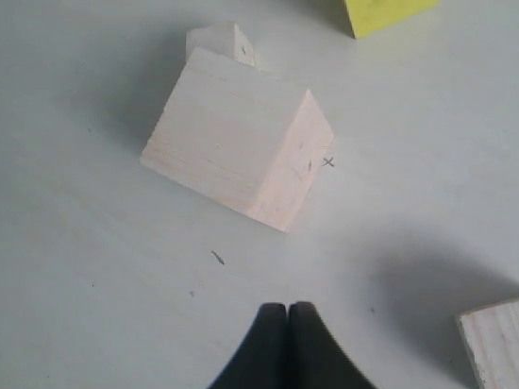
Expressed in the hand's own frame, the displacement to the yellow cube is 6 cm right, 9 cm up and 24 cm forward.
